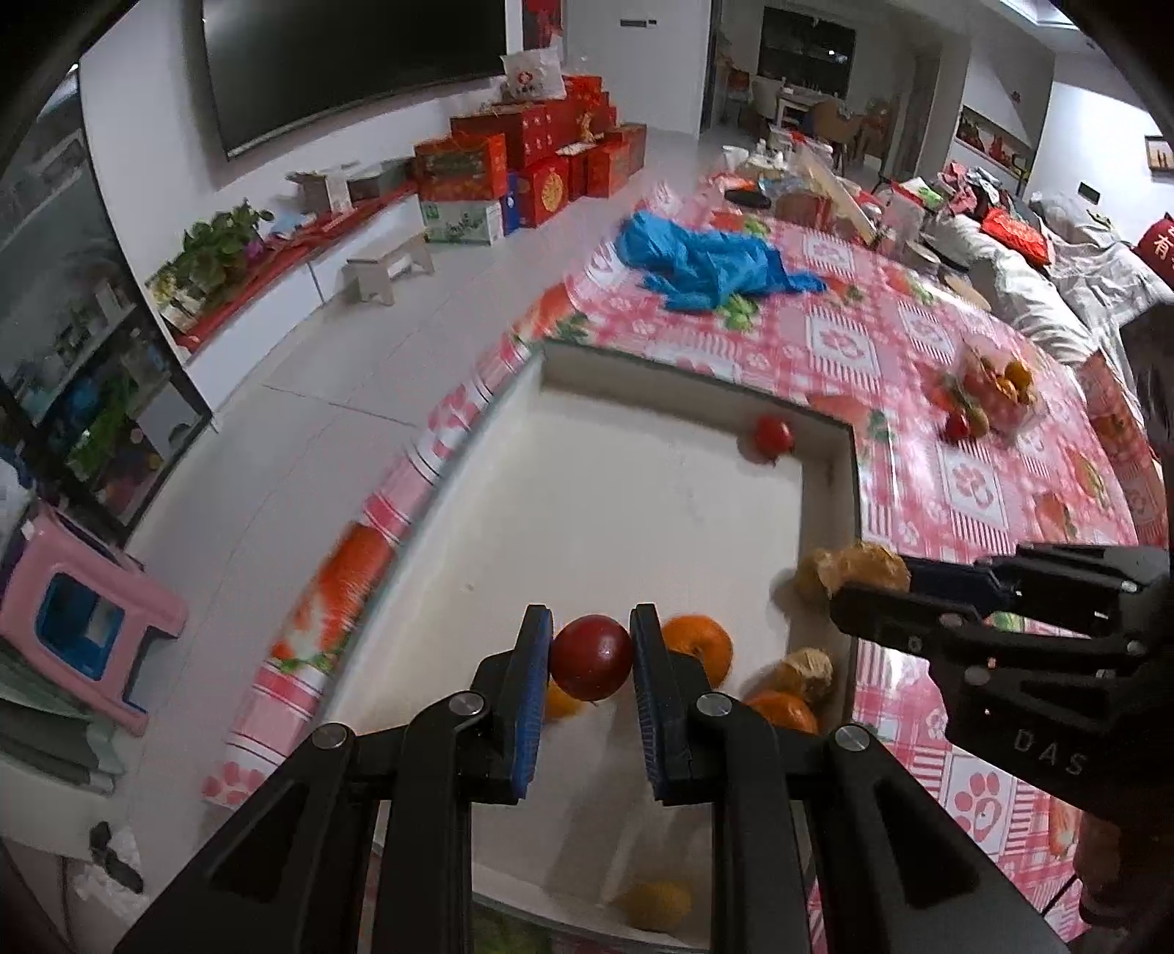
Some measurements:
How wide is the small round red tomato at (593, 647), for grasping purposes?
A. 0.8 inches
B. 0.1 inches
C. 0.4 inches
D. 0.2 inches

A.

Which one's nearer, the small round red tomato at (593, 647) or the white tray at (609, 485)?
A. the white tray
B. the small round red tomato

B.

